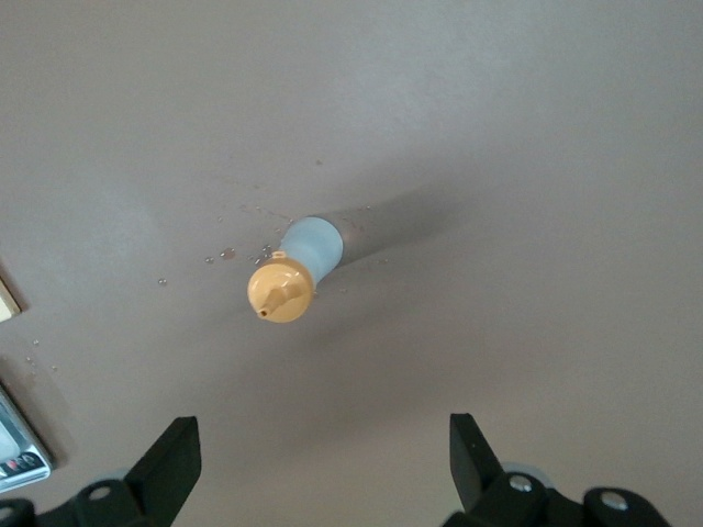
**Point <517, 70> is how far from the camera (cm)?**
About 43.2 cm.

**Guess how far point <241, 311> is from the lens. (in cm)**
About 54.3 cm.

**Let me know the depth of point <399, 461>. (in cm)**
About 58.8 cm.

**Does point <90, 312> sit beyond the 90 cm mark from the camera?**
No.

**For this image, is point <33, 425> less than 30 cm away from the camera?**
No.

